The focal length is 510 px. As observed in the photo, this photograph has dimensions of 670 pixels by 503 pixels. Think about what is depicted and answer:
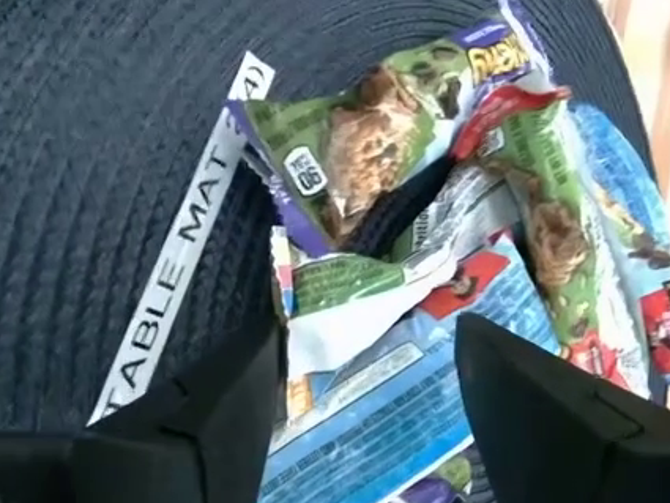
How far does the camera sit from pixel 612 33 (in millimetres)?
272

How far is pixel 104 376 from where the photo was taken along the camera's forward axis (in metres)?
0.107

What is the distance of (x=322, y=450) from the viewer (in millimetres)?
111

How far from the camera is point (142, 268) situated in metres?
0.113

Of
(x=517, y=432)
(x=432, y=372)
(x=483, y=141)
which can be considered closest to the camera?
(x=517, y=432)

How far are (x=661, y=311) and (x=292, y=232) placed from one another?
143mm

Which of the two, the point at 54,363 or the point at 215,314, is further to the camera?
the point at 215,314

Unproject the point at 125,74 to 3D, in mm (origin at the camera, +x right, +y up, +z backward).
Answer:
(-47, 39, -112)

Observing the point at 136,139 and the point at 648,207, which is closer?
the point at 136,139

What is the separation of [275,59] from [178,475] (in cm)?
11.4

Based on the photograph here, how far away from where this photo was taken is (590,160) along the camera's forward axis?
7.48 inches

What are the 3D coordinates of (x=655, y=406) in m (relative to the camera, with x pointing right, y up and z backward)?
(0.042, -0.020, -0.067)

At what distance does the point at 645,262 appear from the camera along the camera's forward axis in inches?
7.02

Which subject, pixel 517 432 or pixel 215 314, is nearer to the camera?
pixel 517 432

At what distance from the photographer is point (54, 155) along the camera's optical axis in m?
0.103

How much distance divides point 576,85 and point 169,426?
0.812ft

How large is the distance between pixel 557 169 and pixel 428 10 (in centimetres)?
7.6

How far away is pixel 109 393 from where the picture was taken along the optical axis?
0.353 ft

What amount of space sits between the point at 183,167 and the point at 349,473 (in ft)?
0.259

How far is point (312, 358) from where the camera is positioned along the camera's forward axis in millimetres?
109

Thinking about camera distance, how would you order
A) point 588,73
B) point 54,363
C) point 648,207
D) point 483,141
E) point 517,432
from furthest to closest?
point 588,73 > point 648,207 > point 483,141 > point 54,363 > point 517,432

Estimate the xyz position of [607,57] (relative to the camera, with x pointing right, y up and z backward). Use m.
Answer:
(0.142, 0.101, -0.266)
